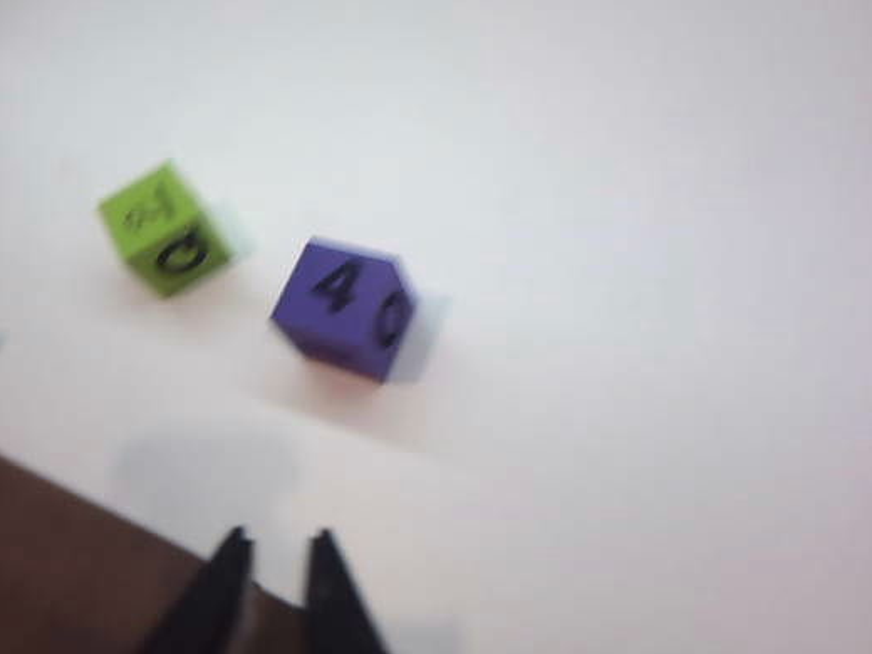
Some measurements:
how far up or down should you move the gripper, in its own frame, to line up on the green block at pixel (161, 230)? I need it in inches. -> down: 4.8 in
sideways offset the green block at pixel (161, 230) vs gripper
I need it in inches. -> left: 4.1 in
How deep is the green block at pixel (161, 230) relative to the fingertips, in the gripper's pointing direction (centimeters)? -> 30.3 cm
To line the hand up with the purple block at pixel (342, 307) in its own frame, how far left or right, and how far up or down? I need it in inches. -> left: 0.1 in, down: 4.9 in
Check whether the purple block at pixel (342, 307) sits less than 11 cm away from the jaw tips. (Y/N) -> N
